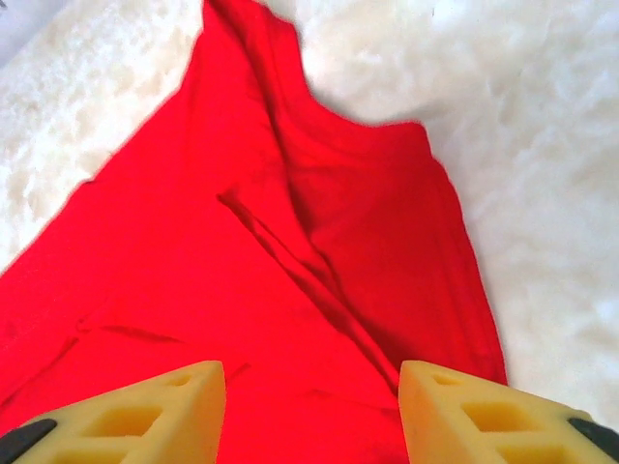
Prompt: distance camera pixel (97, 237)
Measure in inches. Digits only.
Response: 12.1

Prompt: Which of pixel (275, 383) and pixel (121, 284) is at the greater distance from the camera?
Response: pixel (121, 284)

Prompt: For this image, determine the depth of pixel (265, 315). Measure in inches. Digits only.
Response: 8.7

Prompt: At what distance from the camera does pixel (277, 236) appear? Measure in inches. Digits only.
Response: 9.0

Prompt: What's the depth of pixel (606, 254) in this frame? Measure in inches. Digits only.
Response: 6.3

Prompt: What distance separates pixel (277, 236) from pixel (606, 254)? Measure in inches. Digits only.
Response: 6.3

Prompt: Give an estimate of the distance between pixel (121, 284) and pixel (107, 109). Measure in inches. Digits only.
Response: 7.2

